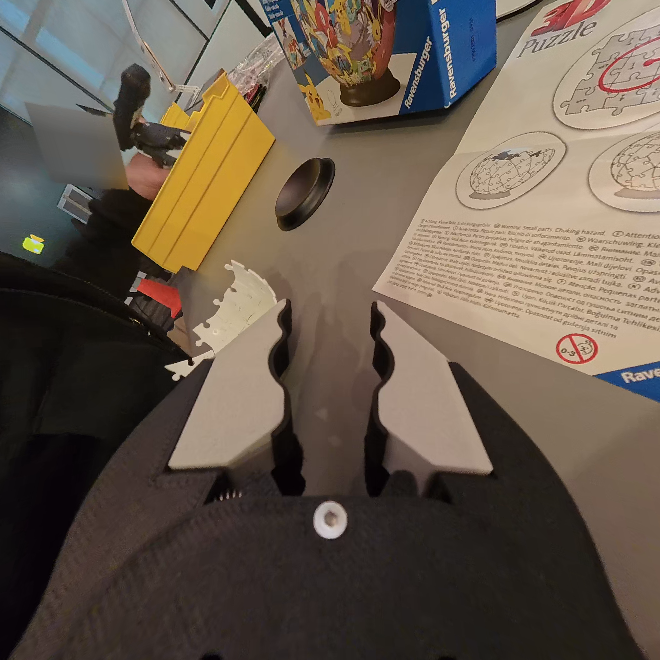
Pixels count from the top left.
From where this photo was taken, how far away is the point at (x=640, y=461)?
It's roughly 8.6 cm from the lens.

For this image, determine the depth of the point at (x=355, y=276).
Depth: 20.6 cm.

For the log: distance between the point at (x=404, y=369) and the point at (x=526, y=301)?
Roughly 7.6 cm in a straight line.

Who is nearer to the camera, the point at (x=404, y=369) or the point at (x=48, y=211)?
The point at (x=404, y=369).

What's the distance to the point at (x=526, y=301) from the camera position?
12.3 cm or so.

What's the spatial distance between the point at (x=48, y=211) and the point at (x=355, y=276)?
Around 383.2 cm.

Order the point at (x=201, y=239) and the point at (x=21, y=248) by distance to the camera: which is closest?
I'd say the point at (x=201, y=239).

